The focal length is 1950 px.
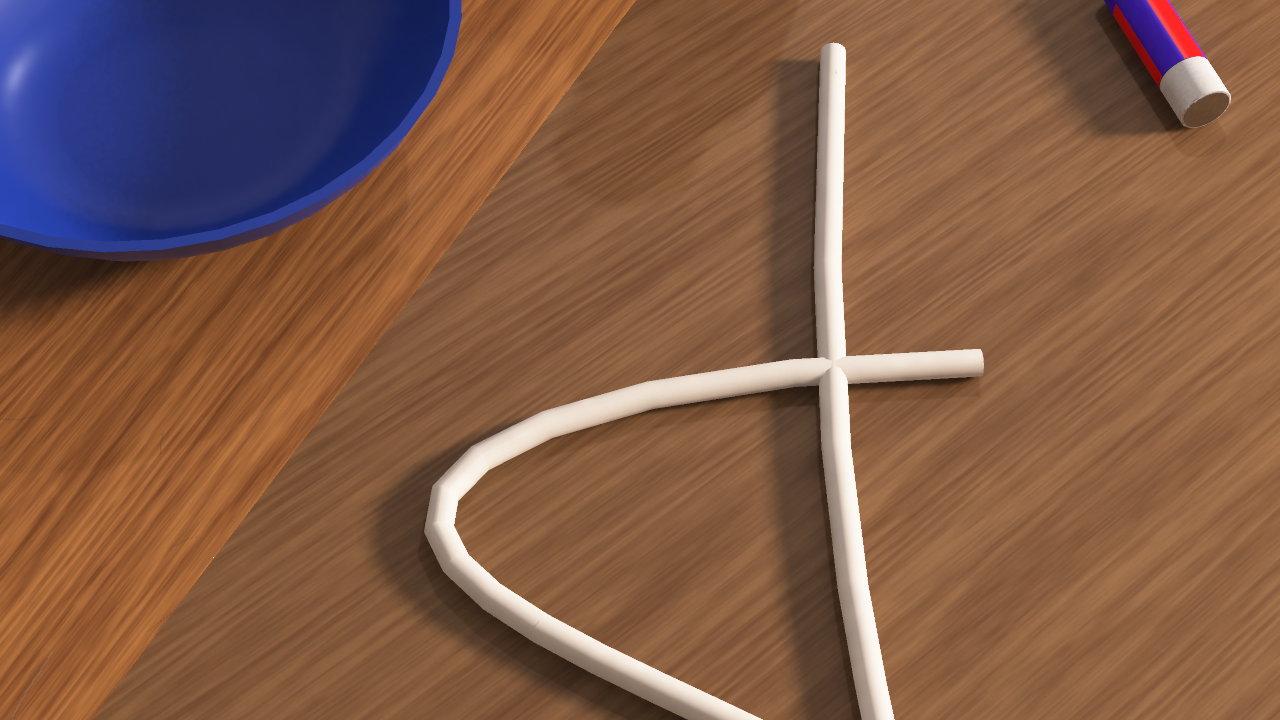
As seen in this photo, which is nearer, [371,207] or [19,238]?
[19,238]

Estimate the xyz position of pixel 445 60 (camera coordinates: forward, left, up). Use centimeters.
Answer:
(47.5, 4.7, 7.3)

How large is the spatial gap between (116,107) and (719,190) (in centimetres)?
16.0

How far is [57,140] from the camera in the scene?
1.653 feet

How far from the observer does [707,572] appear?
44.2cm

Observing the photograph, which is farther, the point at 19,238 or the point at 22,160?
the point at 22,160

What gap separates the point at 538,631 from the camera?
0.426m

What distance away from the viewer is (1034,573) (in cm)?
44.3

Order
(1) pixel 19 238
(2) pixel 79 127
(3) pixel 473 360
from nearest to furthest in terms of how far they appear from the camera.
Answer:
(1) pixel 19 238 < (3) pixel 473 360 < (2) pixel 79 127

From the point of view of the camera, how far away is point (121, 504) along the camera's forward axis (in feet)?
1.471

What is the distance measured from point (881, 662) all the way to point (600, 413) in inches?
3.49

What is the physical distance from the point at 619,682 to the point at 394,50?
0.183 metres

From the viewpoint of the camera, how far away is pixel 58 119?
0.508 m

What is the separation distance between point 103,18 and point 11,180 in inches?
2.46

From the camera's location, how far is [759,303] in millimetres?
484

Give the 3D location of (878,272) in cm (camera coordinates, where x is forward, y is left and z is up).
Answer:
(49.1, -6.0, 2.2)

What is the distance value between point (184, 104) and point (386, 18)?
0.189 feet

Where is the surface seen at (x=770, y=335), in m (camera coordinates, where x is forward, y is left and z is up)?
(0.479, -0.032, 0.006)

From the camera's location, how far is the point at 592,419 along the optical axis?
0.458 m

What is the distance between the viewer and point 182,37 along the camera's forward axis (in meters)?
0.525

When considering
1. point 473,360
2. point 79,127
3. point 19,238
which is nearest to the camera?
point 19,238
